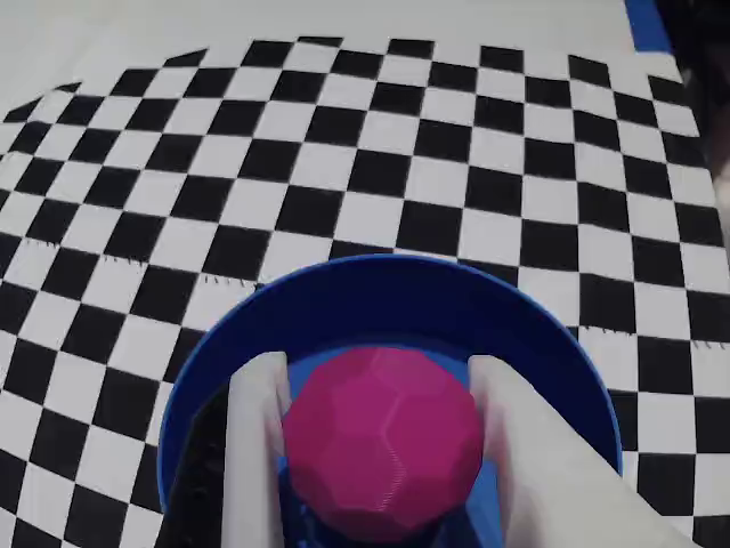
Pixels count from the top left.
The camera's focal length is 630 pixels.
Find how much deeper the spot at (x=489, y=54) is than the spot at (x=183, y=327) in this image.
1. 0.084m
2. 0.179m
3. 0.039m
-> 1
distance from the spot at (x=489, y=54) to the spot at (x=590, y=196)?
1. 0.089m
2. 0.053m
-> 1
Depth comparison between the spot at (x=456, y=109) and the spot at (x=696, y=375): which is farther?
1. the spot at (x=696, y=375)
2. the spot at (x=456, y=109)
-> 2
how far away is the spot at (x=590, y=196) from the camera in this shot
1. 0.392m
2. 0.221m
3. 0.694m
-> 2
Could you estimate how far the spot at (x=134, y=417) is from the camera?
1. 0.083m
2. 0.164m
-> 2
